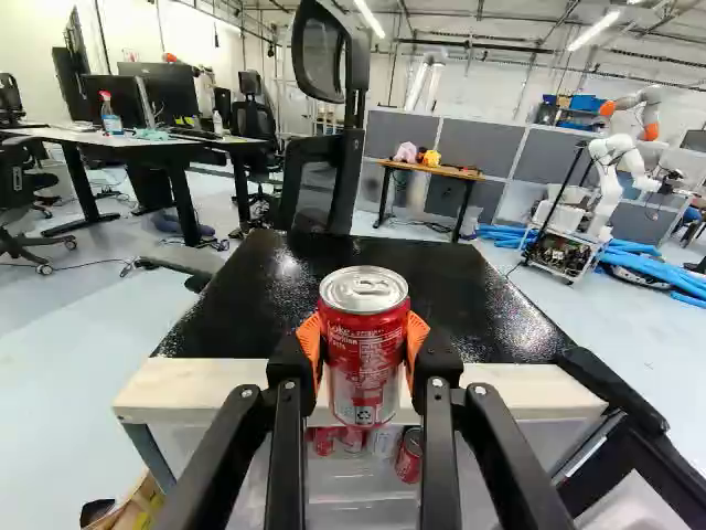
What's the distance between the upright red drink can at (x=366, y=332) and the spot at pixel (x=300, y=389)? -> around 44 millimetres
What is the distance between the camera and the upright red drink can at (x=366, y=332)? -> around 145 millimetres
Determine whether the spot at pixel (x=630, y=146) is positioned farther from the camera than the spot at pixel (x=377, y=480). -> yep
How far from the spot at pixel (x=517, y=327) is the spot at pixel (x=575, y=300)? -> around 2354 millimetres
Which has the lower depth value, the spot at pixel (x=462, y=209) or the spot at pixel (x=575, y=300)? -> the spot at pixel (x=575, y=300)
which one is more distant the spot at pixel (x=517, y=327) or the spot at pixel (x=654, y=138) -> the spot at pixel (x=654, y=138)
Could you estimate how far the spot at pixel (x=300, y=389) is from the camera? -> around 124 millimetres
